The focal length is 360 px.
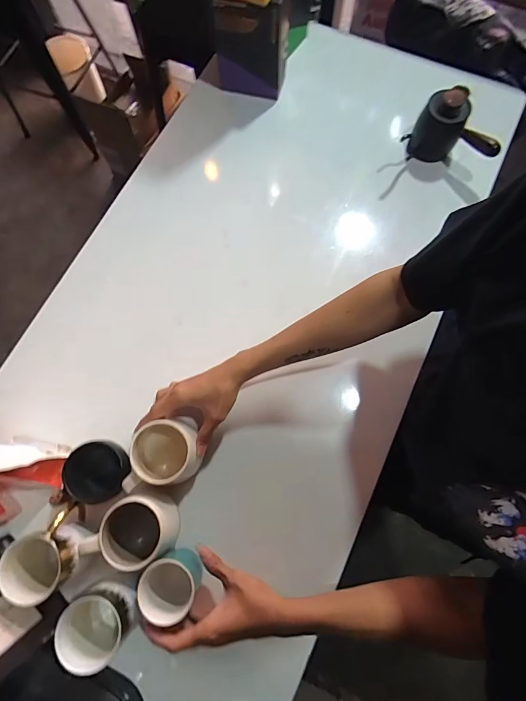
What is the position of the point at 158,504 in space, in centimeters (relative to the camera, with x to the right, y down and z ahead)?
(-13.1, 19.3, 45.6)

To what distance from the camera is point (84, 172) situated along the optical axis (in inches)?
64.41

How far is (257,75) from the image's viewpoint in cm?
65.8

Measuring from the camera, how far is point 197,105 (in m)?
0.655

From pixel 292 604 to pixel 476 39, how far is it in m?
1.104

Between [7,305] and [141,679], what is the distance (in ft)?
5.250

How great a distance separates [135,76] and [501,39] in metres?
1.335

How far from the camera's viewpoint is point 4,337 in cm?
158.5

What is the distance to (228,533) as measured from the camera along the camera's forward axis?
18.87 inches

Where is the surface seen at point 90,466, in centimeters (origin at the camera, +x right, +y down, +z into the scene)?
(-25.0, 16.9, 52.8)

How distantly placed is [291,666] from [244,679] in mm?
61

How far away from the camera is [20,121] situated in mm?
1641

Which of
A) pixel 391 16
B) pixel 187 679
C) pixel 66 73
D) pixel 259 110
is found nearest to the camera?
pixel 187 679

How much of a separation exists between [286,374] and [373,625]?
0.314 metres

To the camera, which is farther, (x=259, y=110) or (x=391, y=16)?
(x=391, y=16)

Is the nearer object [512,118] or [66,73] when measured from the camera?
[512,118]

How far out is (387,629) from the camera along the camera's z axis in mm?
375

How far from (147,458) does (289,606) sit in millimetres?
258

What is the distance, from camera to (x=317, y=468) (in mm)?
510

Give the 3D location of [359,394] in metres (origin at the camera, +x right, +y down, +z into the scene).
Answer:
(0.142, 0.065, 0.536)

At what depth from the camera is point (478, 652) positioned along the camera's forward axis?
1.152ft

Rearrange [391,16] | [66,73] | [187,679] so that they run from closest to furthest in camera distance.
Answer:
[187,679]
[391,16]
[66,73]

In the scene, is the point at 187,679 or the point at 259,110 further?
the point at 259,110
